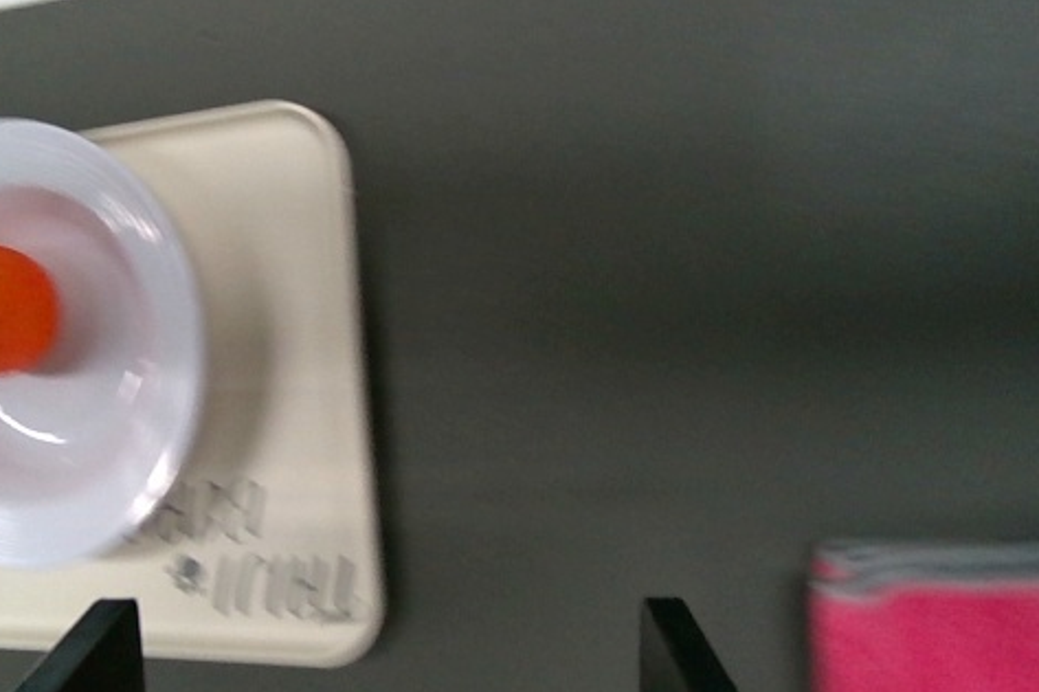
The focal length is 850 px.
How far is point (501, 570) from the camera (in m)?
0.389
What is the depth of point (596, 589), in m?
0.377
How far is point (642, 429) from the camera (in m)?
0.369
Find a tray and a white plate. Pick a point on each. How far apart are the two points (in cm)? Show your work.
Tray: pixel (255, 565), depth ≈ 42.4 cm
White plate: pixel (31, 469), depth ≈ 46.2 cm
Offset in the image plane ≈ 13.7 cm
Depth offset = 46.2 − 42.4 = 3.8 cm
Distance = √(offset in the image plane² + depth offset²) = √(13.7² + 3.8²) = 14.2 cm
